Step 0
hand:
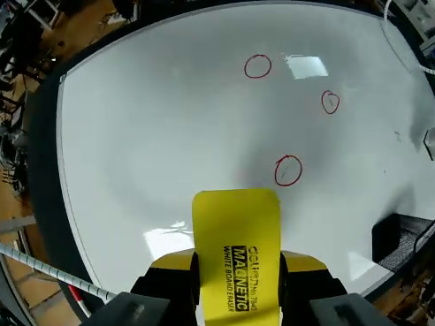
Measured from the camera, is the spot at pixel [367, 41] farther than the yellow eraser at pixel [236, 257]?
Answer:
Yes
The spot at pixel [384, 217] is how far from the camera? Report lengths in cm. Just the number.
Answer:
20.4
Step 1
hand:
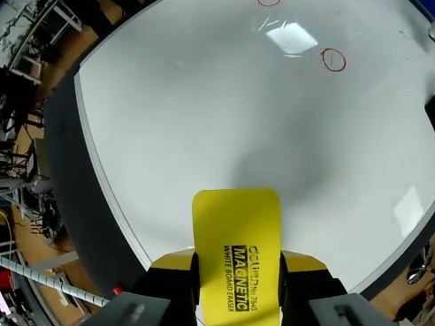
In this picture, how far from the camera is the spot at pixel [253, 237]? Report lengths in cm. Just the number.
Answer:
8.7
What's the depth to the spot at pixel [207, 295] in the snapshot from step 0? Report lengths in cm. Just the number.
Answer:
8.4
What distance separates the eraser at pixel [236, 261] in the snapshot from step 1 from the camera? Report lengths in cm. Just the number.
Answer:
8.5
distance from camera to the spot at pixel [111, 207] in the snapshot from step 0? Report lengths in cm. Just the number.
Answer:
23.0
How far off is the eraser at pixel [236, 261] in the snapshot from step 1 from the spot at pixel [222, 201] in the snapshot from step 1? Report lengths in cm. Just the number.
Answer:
3.2
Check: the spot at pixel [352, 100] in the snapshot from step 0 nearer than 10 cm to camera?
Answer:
No
